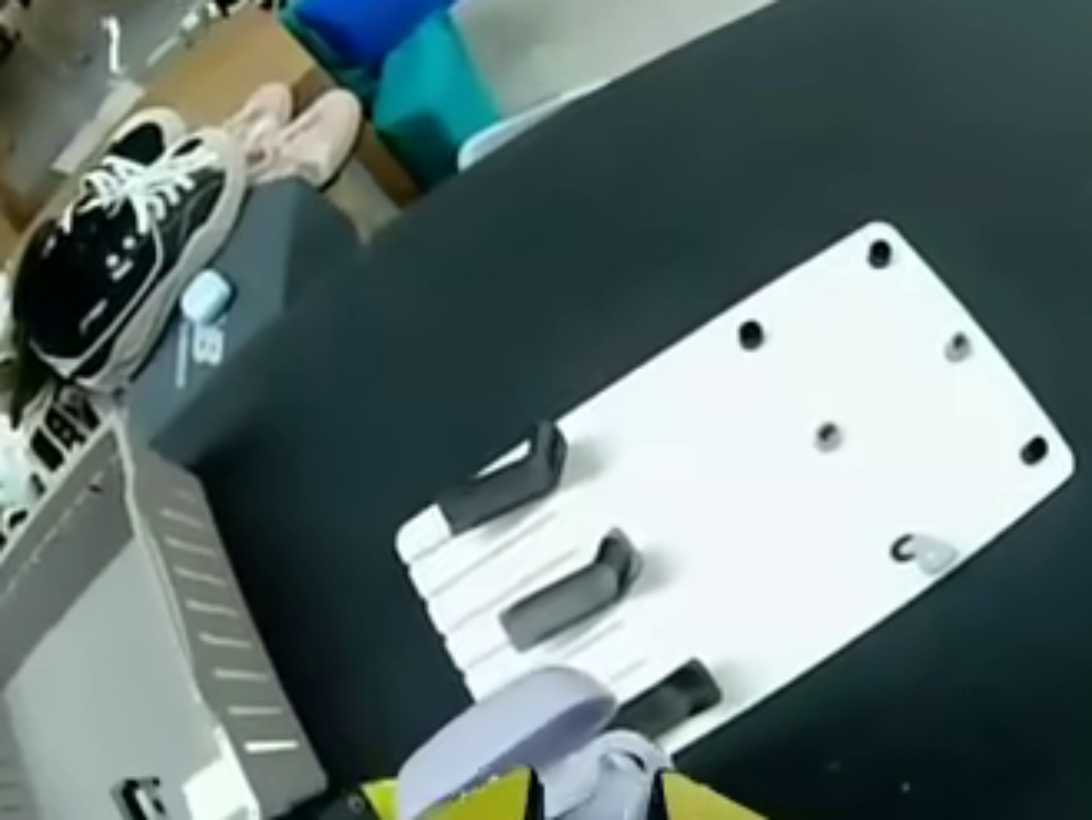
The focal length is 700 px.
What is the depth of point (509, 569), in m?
0.33
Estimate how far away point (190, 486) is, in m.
0.38
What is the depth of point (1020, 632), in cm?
27.4
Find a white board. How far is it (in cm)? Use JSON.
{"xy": [771, 473], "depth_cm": 30.7}
